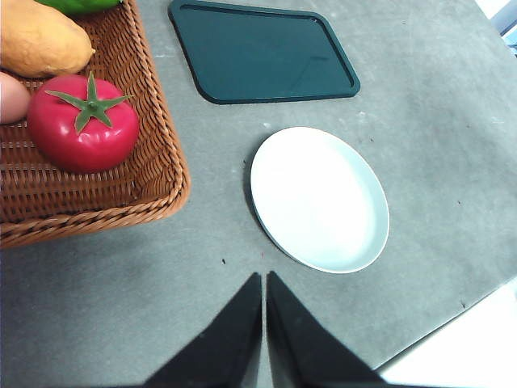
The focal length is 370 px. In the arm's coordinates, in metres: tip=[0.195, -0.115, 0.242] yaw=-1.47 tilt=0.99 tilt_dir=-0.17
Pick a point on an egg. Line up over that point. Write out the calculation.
Egg: pixel (14, 97)
Going straight down, the gripper lands at: (163, 371)
Error right in the image ≈ -0.157 m
Error up in the image ≈ 0.191 m
Image right, in the arm's axes = (cos(yaw), sin(yaw)) = (cos(-1.47), sin(-1.47)) = (0.101, -0.995)
Image up, in the arm's axes = (-sin(yaw), cos(yaw)) = (0.995, 0.101)
Move = error right · image right + error up · image up = -0.157 · (0.101, -0.995) + 0.191 · (0.995, 0.101) = (0.174, 0.176) m
Goal = tip + move = (0.195, -0.115) + (0.174, 0.176) = (0.369, 0.061) m
Length of the move = √(0.174² + 0.176²) = 0.247 m
Lined up before the move (within 0.02 m)? 0.247 ≥ 0.02, so no
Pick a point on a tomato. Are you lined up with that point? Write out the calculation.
Tomato: pixel (81, 120)
Going straight down, the gripper lands at: (163, 371)
Error right in the image ≈ -0.097 m
Error up in the image ≈ 0.157 m
Image right, in the arm's axes = (cos(yaw), sin(yaw)) = (cos(-1.47), sin(-1.47)) = (0.101, -0.995)
Image up, in the arm's axes = (-sin(yaw), cos(yaw)) = (0.995, 0.101)
Move = error right · image right + error up · image up = -0.097 · (0.101, -0.995) + 0.157 · (0.995, 0.101) = (0.146, 0.112) m
Goal = tip + move = (0.195, -0.115) + (0.146, 0.112) = (0.341, -0.003) m
Length of the move = √(0.146² + 0.112²) = 0.184 m
Lined up (within 0.02 m)? 0.184 ≥ 0.02, so no
